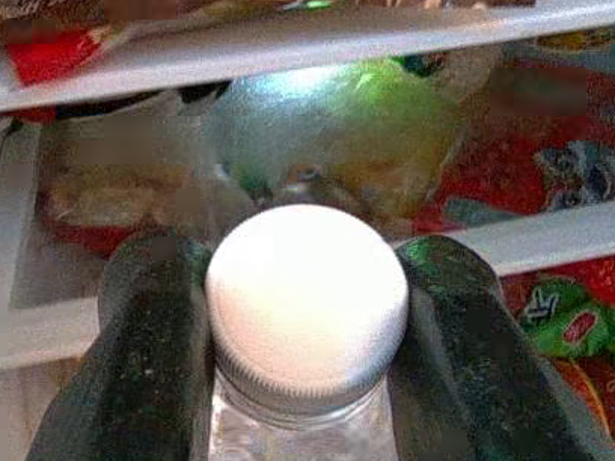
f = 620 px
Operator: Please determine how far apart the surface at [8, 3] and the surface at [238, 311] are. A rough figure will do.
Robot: 180 mm
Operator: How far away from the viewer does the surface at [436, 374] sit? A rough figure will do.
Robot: 71 mm
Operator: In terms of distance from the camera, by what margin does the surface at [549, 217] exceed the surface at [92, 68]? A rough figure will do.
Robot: 203 mm
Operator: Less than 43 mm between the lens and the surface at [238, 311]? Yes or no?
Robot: no
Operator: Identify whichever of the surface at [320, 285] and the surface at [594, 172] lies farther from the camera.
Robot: the surface at [594, 172]
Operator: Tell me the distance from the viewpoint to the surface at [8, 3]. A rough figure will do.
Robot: 206 mm
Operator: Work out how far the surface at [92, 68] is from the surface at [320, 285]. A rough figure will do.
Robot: 161 mm
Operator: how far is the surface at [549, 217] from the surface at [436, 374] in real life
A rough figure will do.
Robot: 372 mm
